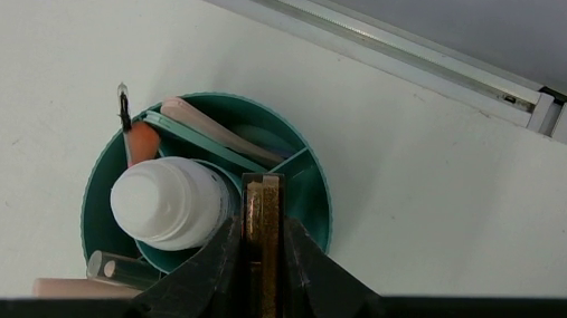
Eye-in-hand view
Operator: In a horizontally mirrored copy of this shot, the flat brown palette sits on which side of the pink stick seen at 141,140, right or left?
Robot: left
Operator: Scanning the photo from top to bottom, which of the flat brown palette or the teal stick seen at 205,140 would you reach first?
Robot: the teal stick
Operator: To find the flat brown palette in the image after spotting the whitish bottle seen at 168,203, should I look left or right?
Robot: right
